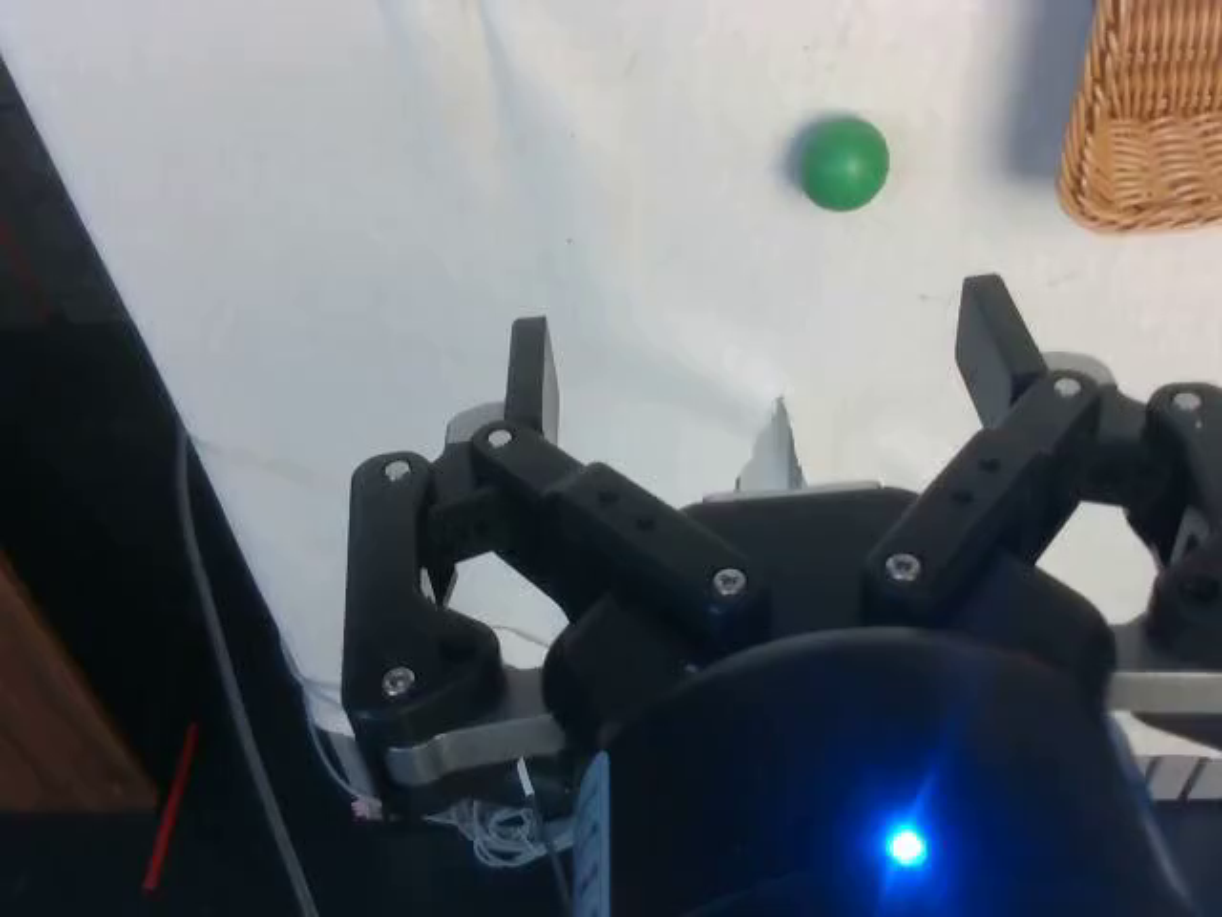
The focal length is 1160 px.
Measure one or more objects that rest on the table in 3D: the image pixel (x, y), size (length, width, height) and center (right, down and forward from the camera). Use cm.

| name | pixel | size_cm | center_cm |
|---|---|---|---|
| green ball | [844, 161] | [3.8, 3.6, 3.8] | [11.2, -14.6, 56.5] |

